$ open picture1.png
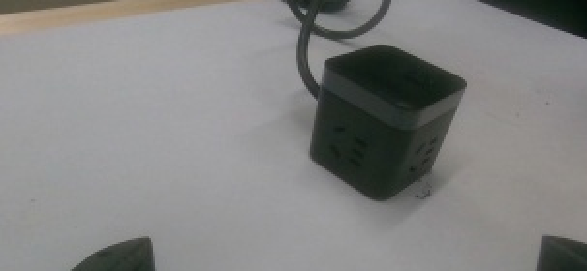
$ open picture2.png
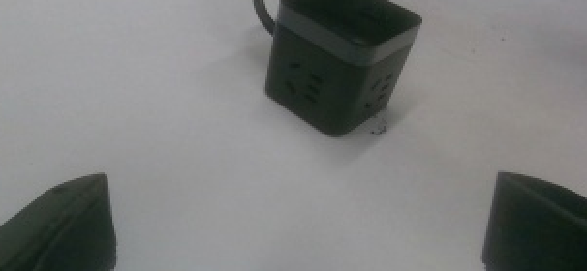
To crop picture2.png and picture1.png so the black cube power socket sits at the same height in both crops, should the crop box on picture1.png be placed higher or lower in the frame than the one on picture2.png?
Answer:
lower
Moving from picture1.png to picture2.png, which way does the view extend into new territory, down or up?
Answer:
down
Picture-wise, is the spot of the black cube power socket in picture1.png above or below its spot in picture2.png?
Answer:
below
